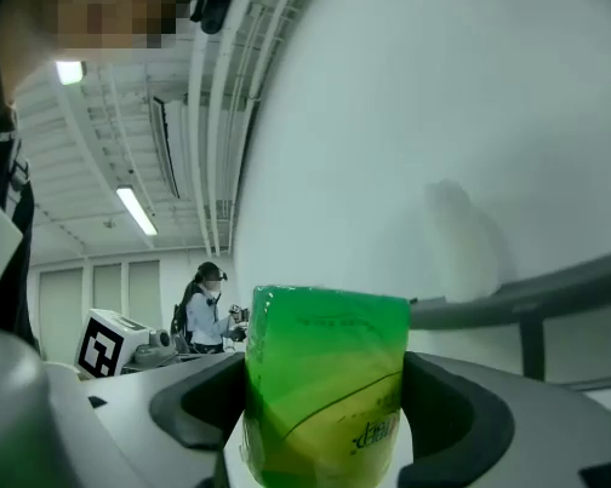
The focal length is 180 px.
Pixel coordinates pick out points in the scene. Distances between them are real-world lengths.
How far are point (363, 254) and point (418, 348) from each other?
7.98 inches

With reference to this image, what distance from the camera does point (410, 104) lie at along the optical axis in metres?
0.243

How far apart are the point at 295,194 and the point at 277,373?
2.257 feet

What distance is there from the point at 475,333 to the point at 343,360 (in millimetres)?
228

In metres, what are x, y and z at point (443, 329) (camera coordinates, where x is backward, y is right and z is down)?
(-0.191, 0.187, 0.115)

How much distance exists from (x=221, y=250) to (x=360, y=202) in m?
4.534

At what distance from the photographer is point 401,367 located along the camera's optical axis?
6.0 cm

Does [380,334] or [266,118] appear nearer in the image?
[380,334]

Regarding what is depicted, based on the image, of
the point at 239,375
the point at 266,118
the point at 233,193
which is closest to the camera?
the point at 239,375

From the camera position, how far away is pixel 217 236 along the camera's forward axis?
11.214 ft

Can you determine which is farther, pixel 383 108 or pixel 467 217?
pixel 383 108

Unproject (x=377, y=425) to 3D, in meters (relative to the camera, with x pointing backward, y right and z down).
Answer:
(-0.050, 0.029, 0.075)

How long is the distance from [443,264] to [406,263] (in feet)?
0.201

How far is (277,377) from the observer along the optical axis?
0.055 metres

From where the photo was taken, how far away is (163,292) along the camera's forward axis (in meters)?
3.670

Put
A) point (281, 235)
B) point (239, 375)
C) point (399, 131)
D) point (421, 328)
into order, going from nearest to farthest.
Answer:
1. point (239, 375)
2. point (421, 328)
3. point (399, 131)
4. point (281, 235)

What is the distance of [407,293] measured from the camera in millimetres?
256

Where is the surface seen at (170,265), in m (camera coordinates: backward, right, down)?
(-3.999, -3.353, 0.467)

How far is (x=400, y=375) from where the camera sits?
0.193ft

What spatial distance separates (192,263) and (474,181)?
517.5 centimetres

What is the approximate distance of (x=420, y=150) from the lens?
237 millimetres

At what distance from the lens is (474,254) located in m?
0.168

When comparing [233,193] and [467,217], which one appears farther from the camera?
[233,193]
